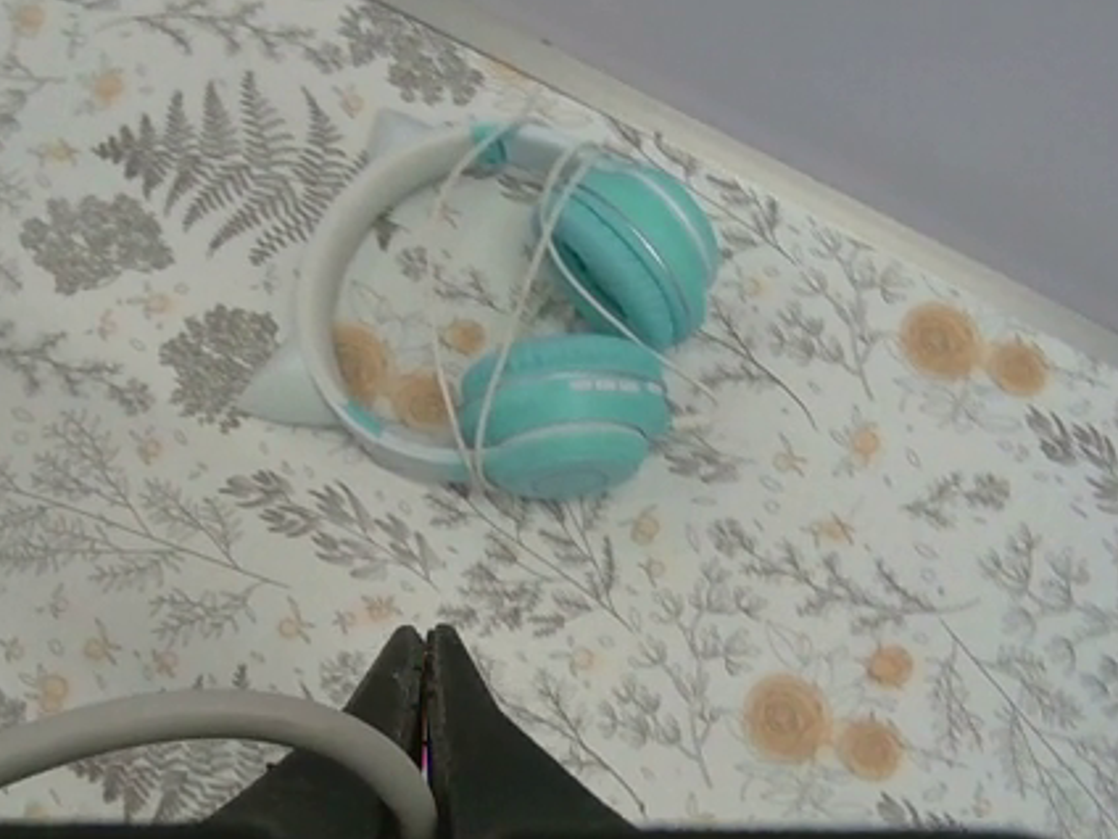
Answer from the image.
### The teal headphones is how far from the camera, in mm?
about 418 millimetres

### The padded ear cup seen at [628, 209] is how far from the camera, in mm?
about 433 millimetres

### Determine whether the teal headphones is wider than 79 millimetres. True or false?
true

